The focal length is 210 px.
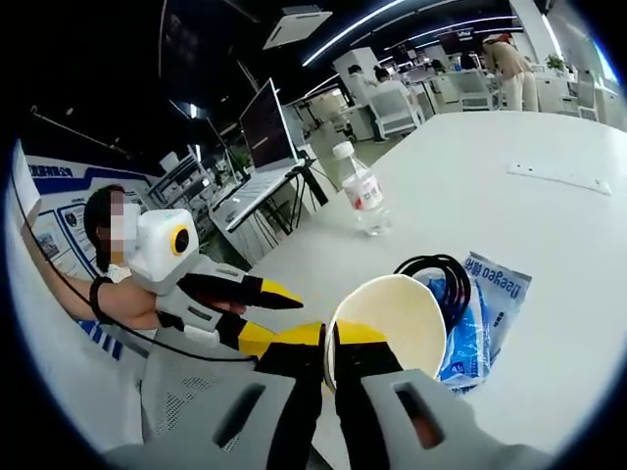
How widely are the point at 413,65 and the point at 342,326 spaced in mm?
3993

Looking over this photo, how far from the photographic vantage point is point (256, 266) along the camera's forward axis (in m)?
0.511

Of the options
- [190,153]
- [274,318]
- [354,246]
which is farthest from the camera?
[190,153]

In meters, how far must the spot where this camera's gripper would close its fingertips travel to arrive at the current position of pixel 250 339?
0.078

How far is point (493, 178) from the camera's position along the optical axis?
31.5cm

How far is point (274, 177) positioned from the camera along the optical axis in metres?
0.512

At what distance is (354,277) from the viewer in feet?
1.066

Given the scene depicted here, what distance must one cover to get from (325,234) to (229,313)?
0.332m

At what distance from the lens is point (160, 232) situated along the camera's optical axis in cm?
13.0

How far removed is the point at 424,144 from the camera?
2.024ft

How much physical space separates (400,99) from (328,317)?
2374 millimetres

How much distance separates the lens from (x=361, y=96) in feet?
10.779

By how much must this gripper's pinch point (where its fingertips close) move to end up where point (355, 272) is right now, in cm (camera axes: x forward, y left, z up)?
(20.5, -4.2, -1.8)

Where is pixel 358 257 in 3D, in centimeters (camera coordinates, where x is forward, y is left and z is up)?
(35.9, -6.2, -5.1)

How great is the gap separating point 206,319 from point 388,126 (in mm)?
2485

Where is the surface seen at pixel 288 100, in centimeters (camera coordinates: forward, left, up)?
(436.3, 85.1, 315.9)

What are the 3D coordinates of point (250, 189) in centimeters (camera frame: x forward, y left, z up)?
(59.1, 21.9, 11.7)

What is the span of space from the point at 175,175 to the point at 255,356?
481.5 cm

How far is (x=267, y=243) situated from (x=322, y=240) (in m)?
1.521

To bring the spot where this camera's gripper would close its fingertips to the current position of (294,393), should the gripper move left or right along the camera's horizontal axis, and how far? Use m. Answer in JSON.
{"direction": "left", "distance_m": 0.020}

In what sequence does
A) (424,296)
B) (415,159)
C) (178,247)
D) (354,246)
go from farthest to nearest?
(415,159)
(354,246)
(178,247)
(424,296)

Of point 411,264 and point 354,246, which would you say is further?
point 354,246

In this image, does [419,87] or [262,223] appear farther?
[419,87]

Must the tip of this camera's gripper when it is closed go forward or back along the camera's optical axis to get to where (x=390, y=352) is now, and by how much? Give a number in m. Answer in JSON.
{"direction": "back", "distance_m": 0.059}

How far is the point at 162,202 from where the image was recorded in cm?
360.7

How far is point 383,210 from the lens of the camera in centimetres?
35.6

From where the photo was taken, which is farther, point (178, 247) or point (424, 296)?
point (178, 247)
